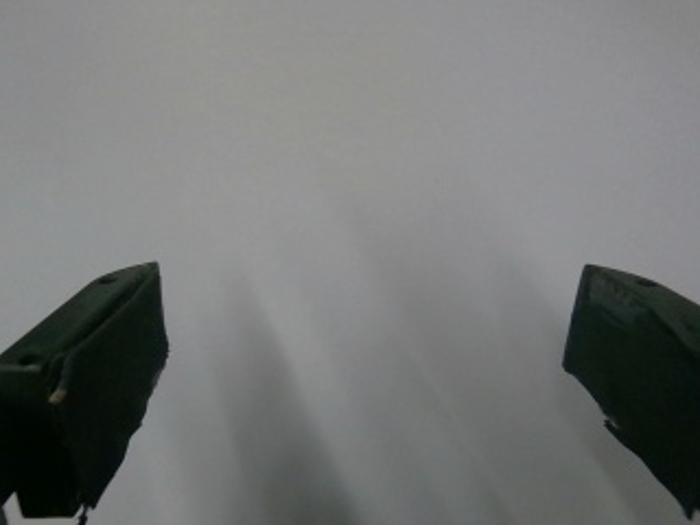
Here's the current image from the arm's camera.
(1) How far does the spot at (18, 64) lie from the point of view of this shot? Give it in centimetres. Don't use digits.
Solution: twenty-three centimetres
(2) If you measured straight from the spot at (604, 40) to the spot at (687, 219) with a ruler, what would you get? Give it in centimetres. Don't use digits.
Solution: eleven centimetres
(3) Where along the depth axis is the spot at (661, 49), counting from the camera? Give it in centimetres. Don't use digits.
Solution: twenty-three centimetres
(4) Camera-to-spot at (687, 219) range? Give it in centimetres. Don't use digits.
Solution: eighteen centimetres
